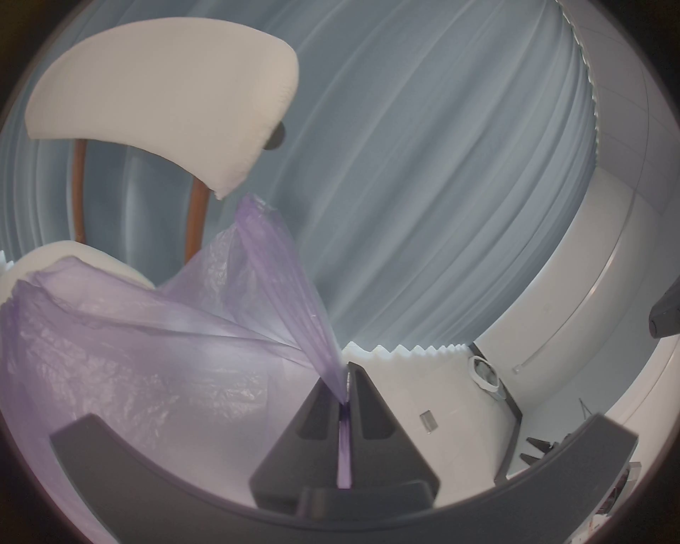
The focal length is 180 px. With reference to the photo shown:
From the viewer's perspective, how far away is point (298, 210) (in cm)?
38.1

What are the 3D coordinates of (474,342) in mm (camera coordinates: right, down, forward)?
(1548, 800, 1738)

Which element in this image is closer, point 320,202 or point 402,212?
point 320,202

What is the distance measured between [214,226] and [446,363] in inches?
68.78

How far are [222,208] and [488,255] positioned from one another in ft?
3.40

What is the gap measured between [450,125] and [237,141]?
48.1 centimetres

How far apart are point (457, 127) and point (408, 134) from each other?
0.461 ft

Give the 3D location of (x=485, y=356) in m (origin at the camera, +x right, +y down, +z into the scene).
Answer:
(1.628, 0.935, 1.609)

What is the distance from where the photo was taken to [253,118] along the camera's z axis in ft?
0.31

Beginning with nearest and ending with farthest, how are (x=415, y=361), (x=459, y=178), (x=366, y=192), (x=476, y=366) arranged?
(x=366, y=192) < (x=459, y=178) < (x=415, y=361) < (x=476, y=366)

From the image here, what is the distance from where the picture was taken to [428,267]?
2.379 feet

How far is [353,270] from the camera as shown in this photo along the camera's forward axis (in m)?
0.53

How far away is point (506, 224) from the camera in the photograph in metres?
0.65

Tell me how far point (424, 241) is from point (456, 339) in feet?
4.34

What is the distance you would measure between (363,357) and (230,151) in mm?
1024

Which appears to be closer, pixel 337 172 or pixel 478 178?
pixel 337 172

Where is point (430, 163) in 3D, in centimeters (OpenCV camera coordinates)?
(21.9, -26.7, 37.7)

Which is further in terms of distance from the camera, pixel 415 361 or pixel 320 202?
pixel 415 361

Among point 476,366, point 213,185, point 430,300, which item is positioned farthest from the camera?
point 476,366

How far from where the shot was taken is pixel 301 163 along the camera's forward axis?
13.78 inches

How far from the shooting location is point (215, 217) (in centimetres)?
30.4

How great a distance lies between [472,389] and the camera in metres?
1.19

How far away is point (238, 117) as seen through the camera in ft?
0.30
